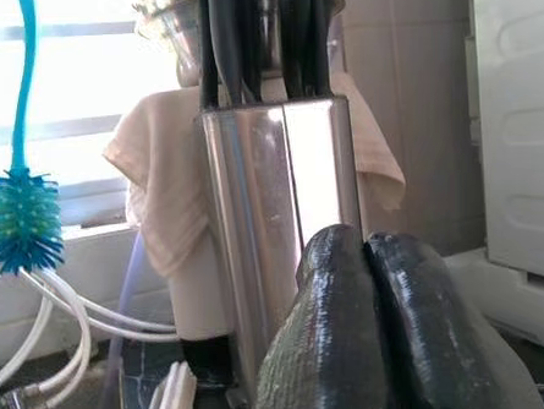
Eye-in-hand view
What's the 3D distance the point at (179, 41) to the point at (117, 355) in inches? Roughly is fine. Use a full sentence. Answer: Taking depth into account, the point at (179, 41) and the point at (117, 355) are 13in apart.
Could you check which is nearer to the camera, the point at (422, 28) or the point at (179, 41)? Use a full sentence. Answer: The nearer to the camera, of the point at (422, 28) and the point at (179, 41), is the point at (179, 41).
depth check: the point at (512, 141) beyond the point at (53, 129)? Answer: no
Find the depth of the point at (489, 87). Report lengths in inches. Roughly is fine. Use a full sentence. Answer: Along the camera's viewing axis, the point at (489, 87) is 20in out.
What's the depth of the point at (117, 355) in this frame in inches? Roughly is fine. Use a full sentence. Answer: Looking through the camera, the point at (117, 355) is about 20in away.
